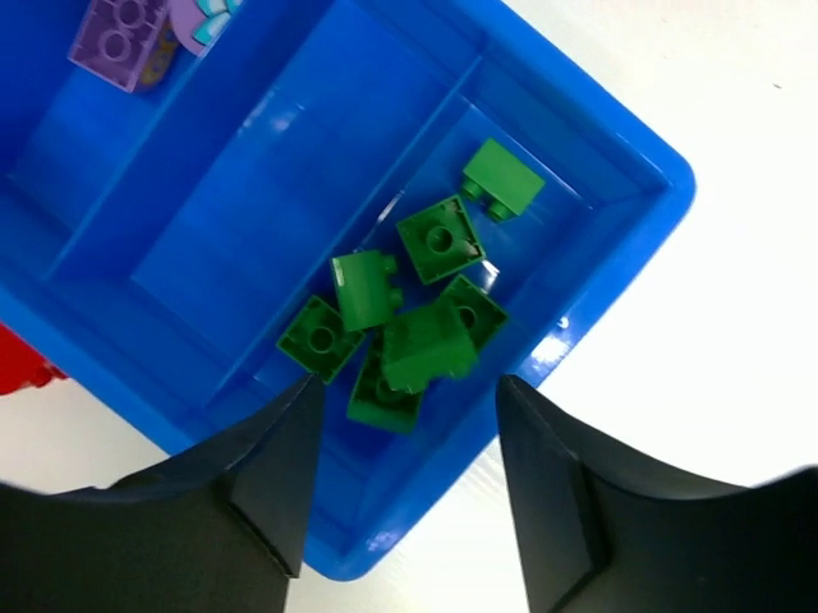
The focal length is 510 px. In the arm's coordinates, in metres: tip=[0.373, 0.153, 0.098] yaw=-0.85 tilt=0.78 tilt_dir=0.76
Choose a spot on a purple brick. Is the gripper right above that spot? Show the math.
Purple brick: at (125, 44)
Spot straight below the gripper: (412, 370)
Offset right in the image ≈ -0.132 m
Offset up in the image ≈ 0.137 m
Image right, in the arm's axes = (cos(yaw), sin(yaw)) = (cos(-0.85), sin(-0.85)) = (0.660, -0.751)
Image up, in the arm's axes = (-sin(yaw), cos(yaw)) = (0.751, 0.660)
Move = offset right * image right + offset up * image up = -0.132 * (0.660, -0.751) + 0.137 * (0.751, 0.660) = (0.016, 0.190) m
Goal = tip + move = (0.373, 0.153) + (0.016, 0.190) = (0.389, 0.343) m
Length of the move = sqrt(0.016^2 + 0.190^2) = 0.191 m
Lined up (within 0.02 m)? 0.191 >= 0.02, so no
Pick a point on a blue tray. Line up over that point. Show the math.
Blue tray: at (174, 217)
Spot straight below the gripper: (412, 370)
Offset right in the image ≈ -0.124 m
Offset up in the image ≈ 0.061 m
Image right, in the arm's axes = (cos(yaw), sin(yaw)) = (cos(-0.85), sin(-0.85)) = (0.660, -0.751)
Image up, in the arm's axes = (-sin(yaw), cos(yaw)) = (0.751, 0.660)
Move = offset right * image right + offset up * image up = -0.124 * (0.660, -0.751) + 0.061 * (0.751, 0.660) = (-0.036, 0.133) m
Goal = tip + move = (0.373, 0.153) + (-0.036, 0.133) = (0.337, 0.286) m
Length of the move = sqrt((-0.036)^2 + 0.133^2) = 0.138 m
Already lined up (within 0.02 m)? 0.138 >= 0.02, so no
